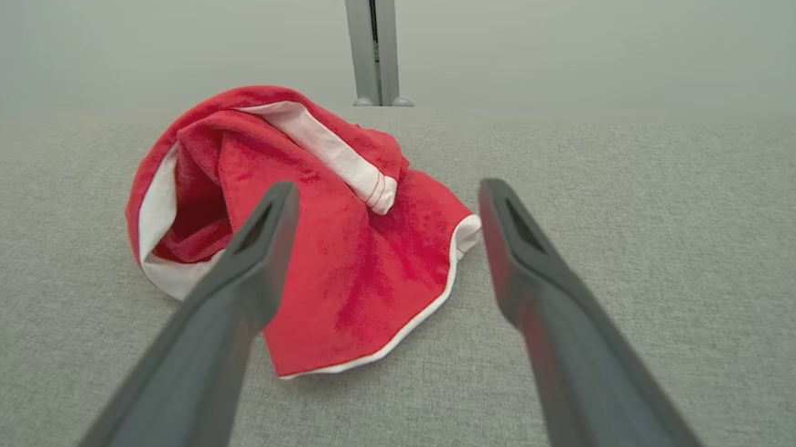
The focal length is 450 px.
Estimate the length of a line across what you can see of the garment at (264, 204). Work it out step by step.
Physical size ~ 16.2 cm
Endpoints: (165, 132), (422, 319)
Size in pixels = sqrt((422 - 165)**2 + (319 - 132)**2) = 318 px
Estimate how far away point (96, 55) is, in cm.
85.8
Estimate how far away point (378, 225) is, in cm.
27.1
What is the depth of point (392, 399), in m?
0.204
